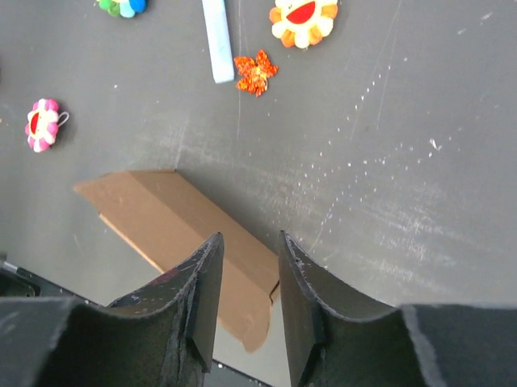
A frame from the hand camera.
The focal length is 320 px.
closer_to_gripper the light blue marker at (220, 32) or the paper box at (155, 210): the paper box
